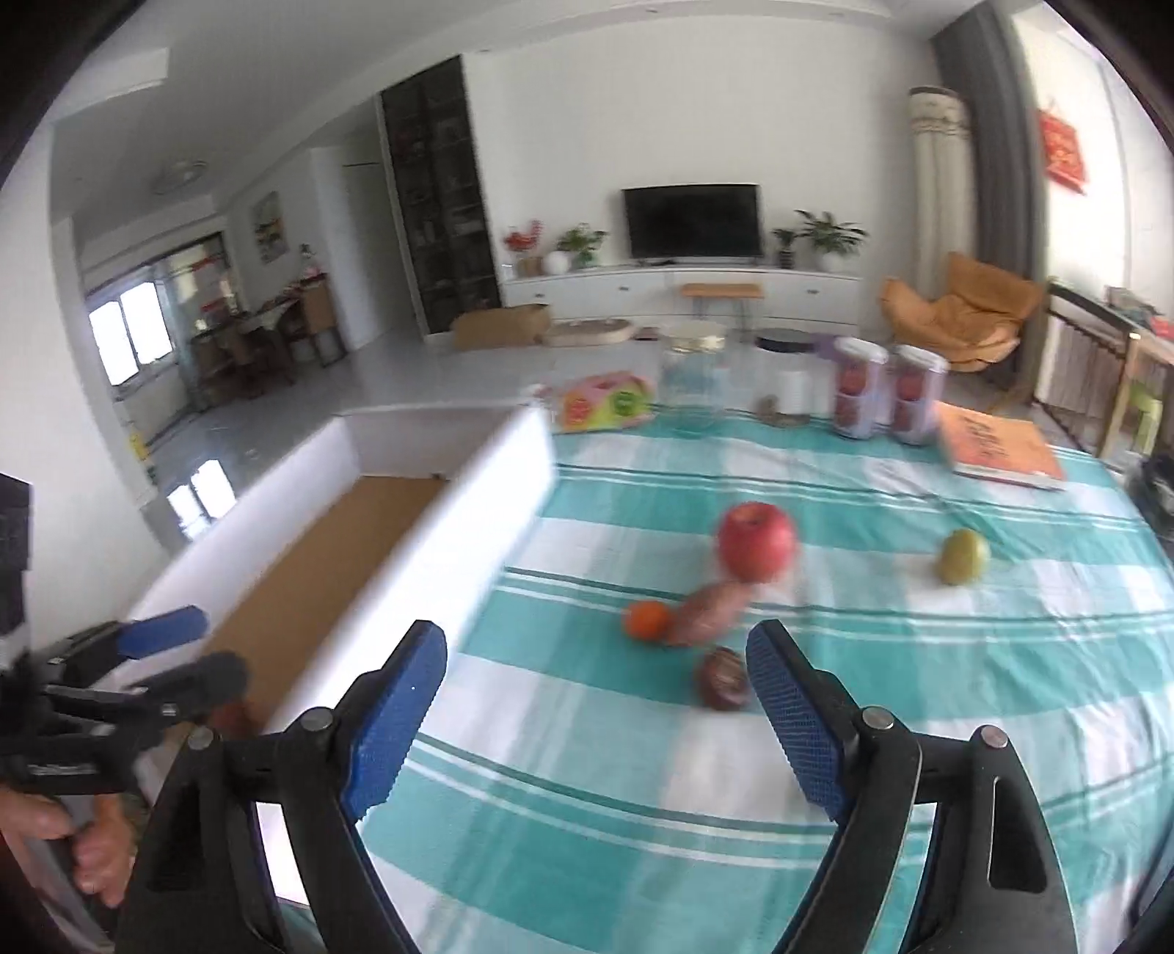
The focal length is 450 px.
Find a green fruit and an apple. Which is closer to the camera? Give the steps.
Green fruit: pixel (963, 558), depth ≈ 28.6 cm
Apple: pixel (756, 534), depth ≈ 32.0 cm
Depths: 28.6 < 32.0
Closer: green fruit
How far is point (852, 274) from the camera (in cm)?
216.0
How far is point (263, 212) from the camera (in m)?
2.982
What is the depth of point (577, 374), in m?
2.247
